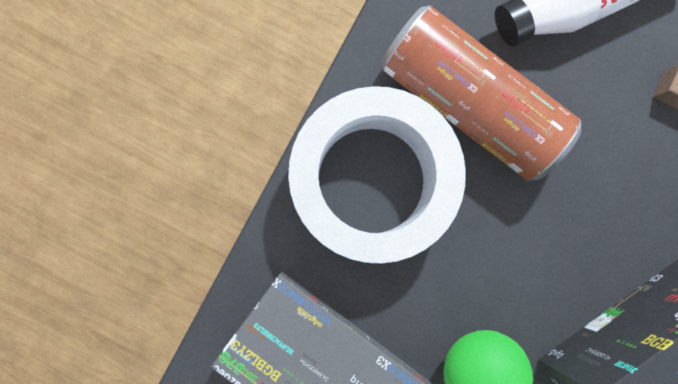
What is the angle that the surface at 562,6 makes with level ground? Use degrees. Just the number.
31
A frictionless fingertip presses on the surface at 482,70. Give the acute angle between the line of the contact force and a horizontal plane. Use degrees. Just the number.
81
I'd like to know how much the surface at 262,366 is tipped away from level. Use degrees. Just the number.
0
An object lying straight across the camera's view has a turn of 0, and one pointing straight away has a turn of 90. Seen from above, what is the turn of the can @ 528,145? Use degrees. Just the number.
38
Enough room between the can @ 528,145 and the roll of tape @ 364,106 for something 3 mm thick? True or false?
True.
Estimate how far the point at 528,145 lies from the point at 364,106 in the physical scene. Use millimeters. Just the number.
109
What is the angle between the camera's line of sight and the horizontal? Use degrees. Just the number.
85
